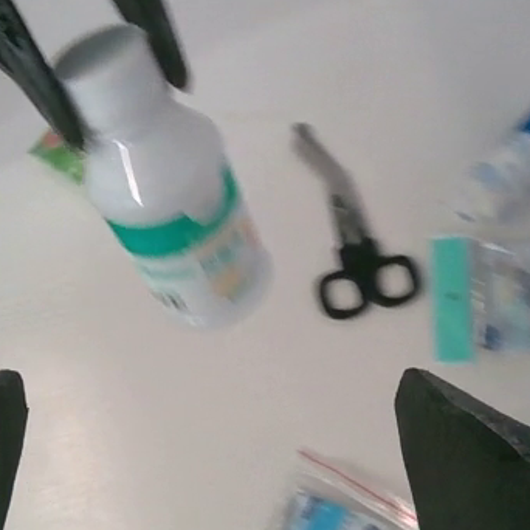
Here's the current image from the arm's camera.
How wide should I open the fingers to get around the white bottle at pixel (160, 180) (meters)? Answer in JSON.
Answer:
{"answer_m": 0.043}
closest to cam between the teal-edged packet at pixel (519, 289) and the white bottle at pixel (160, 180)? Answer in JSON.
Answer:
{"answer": "white bottle"}
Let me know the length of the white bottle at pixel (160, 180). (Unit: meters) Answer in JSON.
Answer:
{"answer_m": 0.103}
